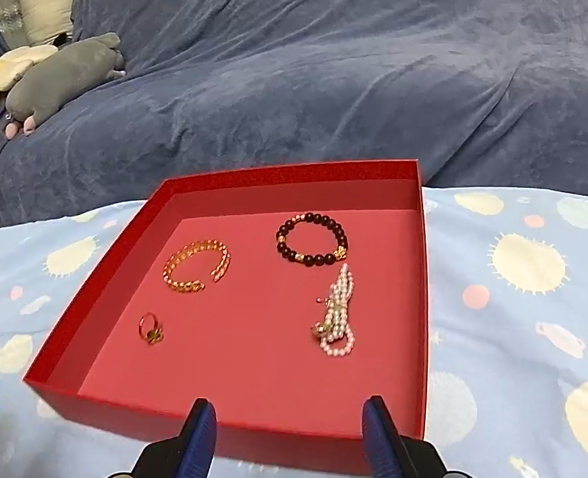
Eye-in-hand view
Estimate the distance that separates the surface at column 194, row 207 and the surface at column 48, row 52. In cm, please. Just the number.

125.1

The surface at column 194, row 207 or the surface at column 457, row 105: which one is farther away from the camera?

surface at column 457, row 105

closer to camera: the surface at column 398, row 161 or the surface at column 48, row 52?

surface at column 398, row 161

